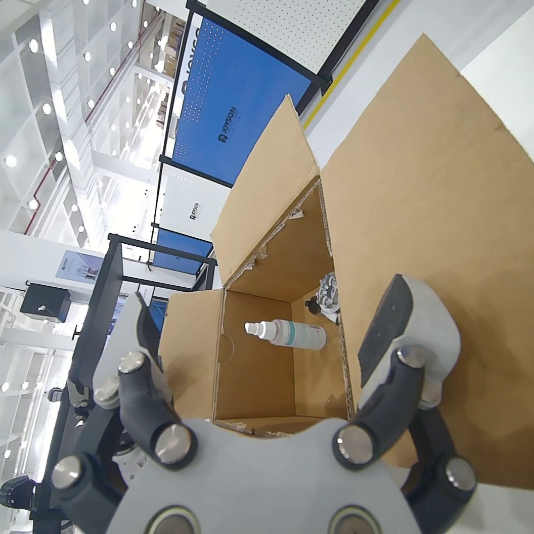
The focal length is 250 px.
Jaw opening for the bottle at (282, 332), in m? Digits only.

0.036

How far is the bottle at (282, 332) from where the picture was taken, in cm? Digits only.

35.7

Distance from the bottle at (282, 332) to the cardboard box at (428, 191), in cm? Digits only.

27.4

